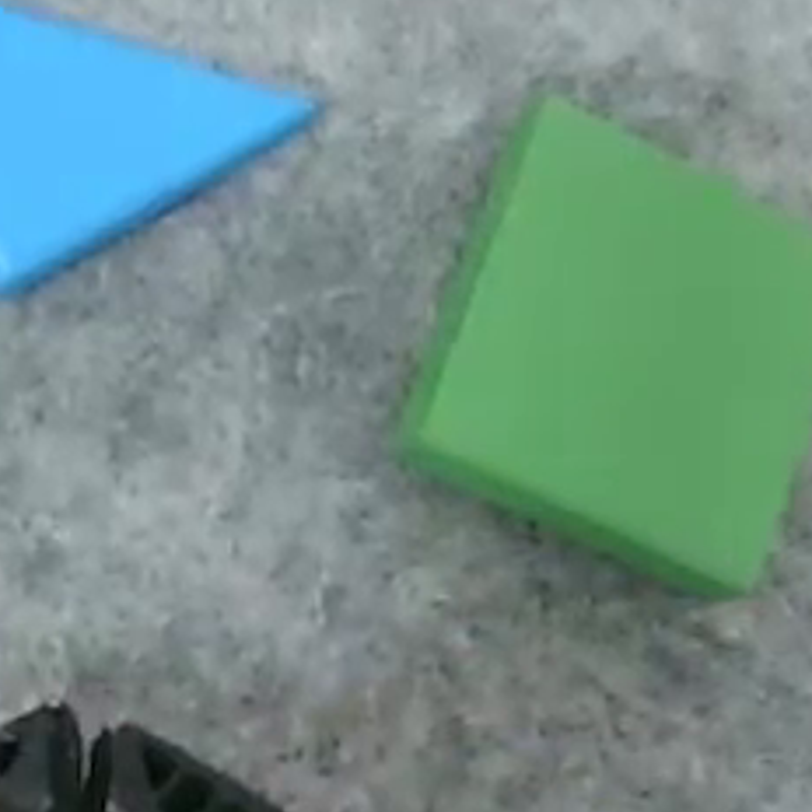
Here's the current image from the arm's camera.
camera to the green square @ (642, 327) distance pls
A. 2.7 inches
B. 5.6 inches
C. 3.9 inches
B. 5.6 inches
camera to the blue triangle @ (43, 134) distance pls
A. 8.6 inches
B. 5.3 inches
B. 5.3 inches
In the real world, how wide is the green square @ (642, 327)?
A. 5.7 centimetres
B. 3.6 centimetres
B. 3.6 centimetres
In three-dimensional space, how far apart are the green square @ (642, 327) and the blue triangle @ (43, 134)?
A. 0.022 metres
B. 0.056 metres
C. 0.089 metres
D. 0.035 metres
B. 0.056 metres
